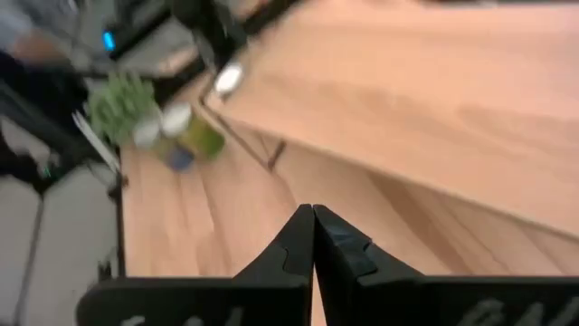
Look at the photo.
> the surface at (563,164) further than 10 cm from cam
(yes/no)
yes
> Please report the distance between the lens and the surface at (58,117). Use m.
about 0.667 m
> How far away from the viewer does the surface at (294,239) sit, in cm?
about 7.6 cm
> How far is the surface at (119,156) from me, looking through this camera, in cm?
about 71.4 cm
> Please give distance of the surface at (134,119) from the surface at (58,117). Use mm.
about 211 mm
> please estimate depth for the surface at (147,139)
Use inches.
about 20.3 in
